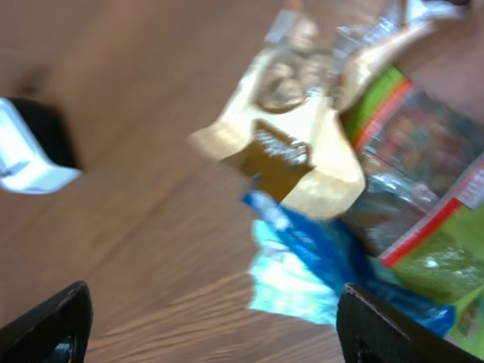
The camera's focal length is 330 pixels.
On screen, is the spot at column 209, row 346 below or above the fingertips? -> Below
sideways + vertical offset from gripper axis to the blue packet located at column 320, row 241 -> Right by 8.0 cm, then down by 7.2 cm
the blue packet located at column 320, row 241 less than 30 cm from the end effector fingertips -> Yes
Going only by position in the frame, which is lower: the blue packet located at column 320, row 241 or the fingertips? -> The fingertips
